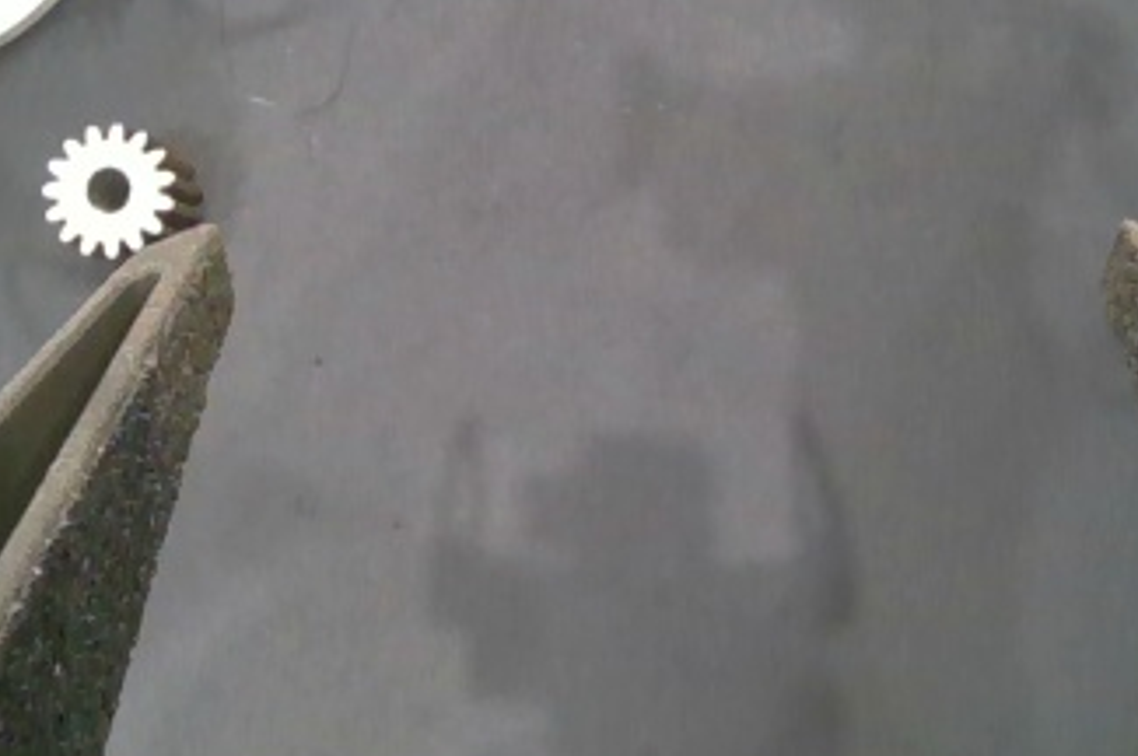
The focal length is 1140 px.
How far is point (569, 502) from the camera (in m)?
0.364
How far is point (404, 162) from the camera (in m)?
0.375
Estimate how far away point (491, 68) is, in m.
0.376
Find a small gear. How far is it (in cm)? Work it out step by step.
Position in the image: (120, 187)
Edges: (51, 219), (173, 158)
Size in pixels = √((173 - 51)² + (219 - 158)²) = 136 px
Physical size ≈ 4.3 cm
Depth = focal length × physical size / size in pixels = 1140 × 4.3 / 136 = 36.0 cm
